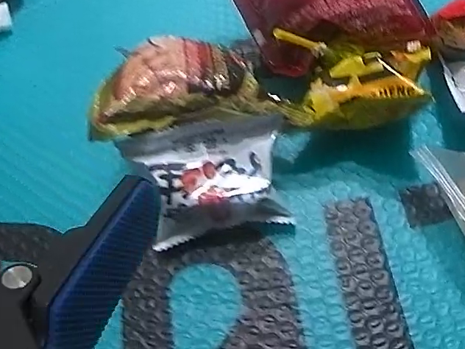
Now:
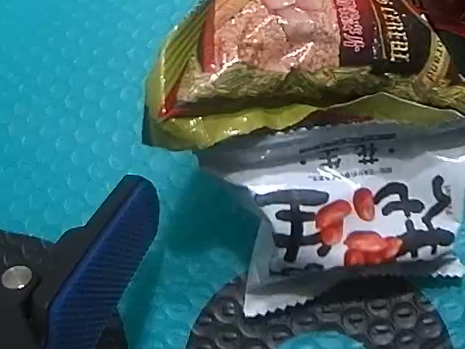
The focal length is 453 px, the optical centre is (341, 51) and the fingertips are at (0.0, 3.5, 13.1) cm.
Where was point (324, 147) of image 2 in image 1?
[185, 140]
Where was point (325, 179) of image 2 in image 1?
[186, 157]
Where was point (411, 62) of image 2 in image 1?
[230, 89]
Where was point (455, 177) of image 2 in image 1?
[262, 152]
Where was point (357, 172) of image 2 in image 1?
[205, 153]
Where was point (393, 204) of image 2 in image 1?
[227, 170]
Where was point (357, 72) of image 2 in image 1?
[198, 96]
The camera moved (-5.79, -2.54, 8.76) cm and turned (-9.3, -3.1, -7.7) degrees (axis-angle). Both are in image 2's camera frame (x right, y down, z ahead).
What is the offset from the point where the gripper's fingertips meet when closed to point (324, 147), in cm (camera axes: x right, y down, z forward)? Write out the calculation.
In image 1: (185, 140)
Lens distortion: too large to triangulate
Estimated depth: about 11.1 cm
Right of the camera = (x - centre x) * depth / focal length = (324 - 341) * 11.1 / 453 = -0.4 cm
Down from the camera = (y - centre y) * depth / focal length = (147 - 51) * 11.1 / 453 = 2.4 cm
Offset = (right, down, depth) - fingertips = (-0.4, 2.4, 11.1) - (0.0, 3.5, 13.1) = (-0.4, -1.1, -2.0) cm
Between the fingers? maybe
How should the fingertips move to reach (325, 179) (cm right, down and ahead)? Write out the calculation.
In image 1: (186, 157)
Lens distortion: too large to triangulate
Estimated depth: about 10.9 cm
Right of the camera = (x - centre x) * depth / focal length = (325 - 341) * 10.9 / 453 = -0.4 cm
Down from the camera = (y - centre y) * depth / focal length = (179 - 51) * 10.9 / 453 = 3.1 cm
Offset = (right, down, depth) - fingertips = (-0.4, 3.1, 10.9) - (0.0, 3.5, 13.1) = (-0.4, -0.4, -2.2) cm
Between the fingers? yes
